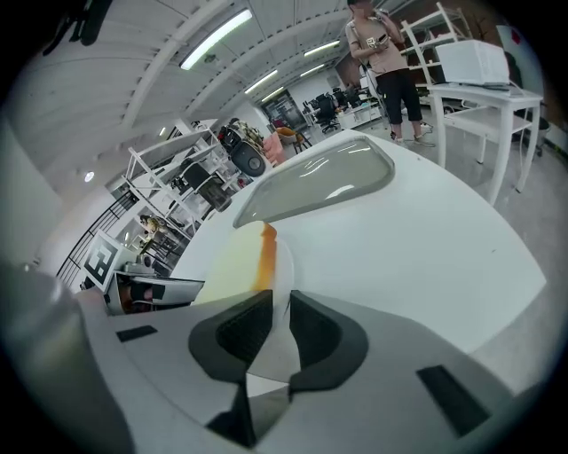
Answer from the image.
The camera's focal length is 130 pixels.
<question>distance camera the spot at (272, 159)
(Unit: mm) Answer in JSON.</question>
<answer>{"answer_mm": 2032}</answer>
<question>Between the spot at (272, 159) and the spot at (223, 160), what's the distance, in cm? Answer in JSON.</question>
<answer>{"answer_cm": 147.8}</answer>
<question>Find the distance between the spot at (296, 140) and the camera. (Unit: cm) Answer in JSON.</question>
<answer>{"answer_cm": 227.1}</answer>
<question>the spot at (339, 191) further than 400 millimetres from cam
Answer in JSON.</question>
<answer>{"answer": false}</answer>
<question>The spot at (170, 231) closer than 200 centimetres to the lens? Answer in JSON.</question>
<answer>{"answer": false}</answer>
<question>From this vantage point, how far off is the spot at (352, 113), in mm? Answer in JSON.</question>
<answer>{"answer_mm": 2360}</answer>
